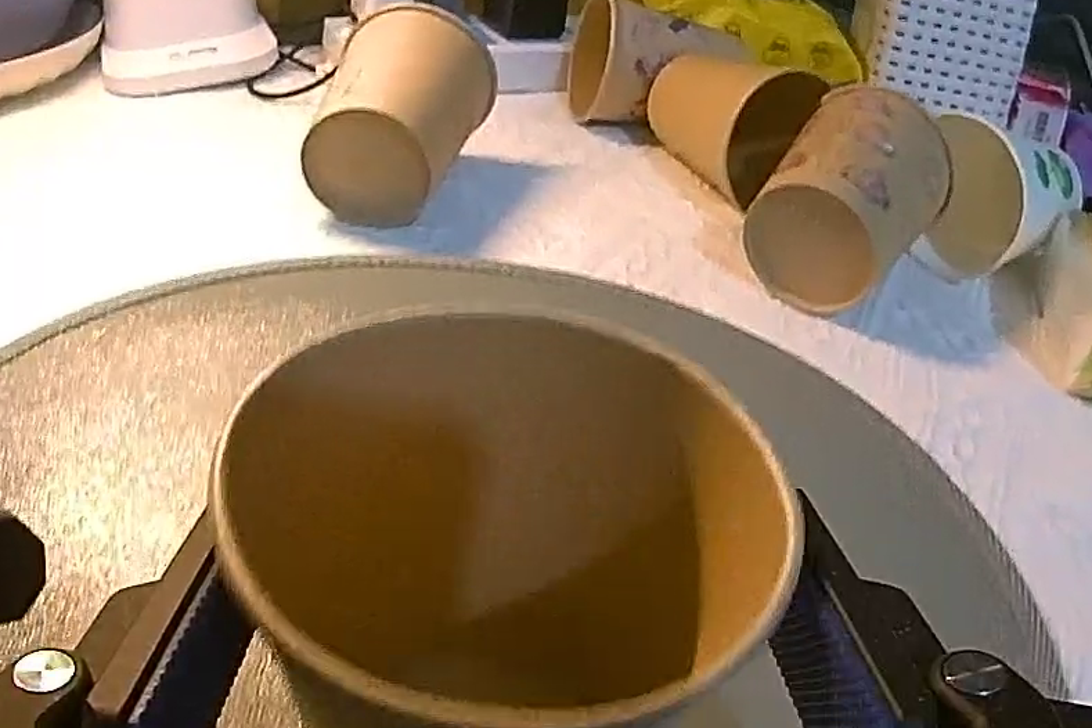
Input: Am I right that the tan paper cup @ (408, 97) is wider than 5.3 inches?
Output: Nope.
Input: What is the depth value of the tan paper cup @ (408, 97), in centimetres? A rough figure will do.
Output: About 32 centimetres.
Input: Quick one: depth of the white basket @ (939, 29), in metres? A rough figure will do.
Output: About 0.43 metres.
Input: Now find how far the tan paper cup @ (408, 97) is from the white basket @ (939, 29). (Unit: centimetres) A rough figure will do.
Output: About 32 centimetres.
